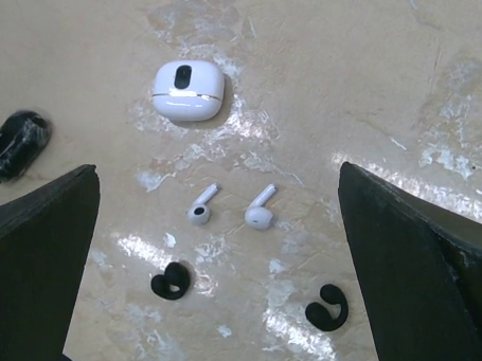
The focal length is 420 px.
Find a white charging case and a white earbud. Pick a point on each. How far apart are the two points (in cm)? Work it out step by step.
White charging case: at (188, 92), depth ≈ 29.5 cm
White earbud: at (199, 212), depth ≈ 28.6 cm
Gap across the image ≈ 8.3 cm
Depth gap = 29.5 − 28.6 = 0.9 cm
Total distance = √(gap across the image² + depth gap²) = √(8.3² + 0.9²) = 8.3 cm
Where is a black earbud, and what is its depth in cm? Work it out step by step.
Position in the image: (172, 285)
Opposite edges: (158, 295), (185, 268)
Apparent span = √((185 − 158)² + (295 − 268)²) = 38 px
Actual span ≈ 2.6 cm
Depth = focal length × actual span ÷ apparent span = 420 × 2.6 ÷ 38 = 28.7 cm
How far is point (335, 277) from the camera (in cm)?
25.8
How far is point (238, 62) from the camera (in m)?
0.315
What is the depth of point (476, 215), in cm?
24.3
